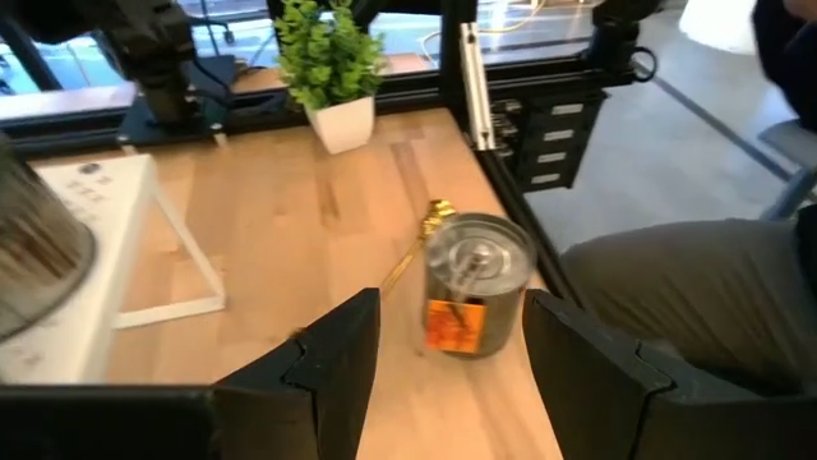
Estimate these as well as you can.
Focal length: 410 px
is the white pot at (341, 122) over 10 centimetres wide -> No
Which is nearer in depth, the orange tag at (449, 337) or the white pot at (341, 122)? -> The orange tag
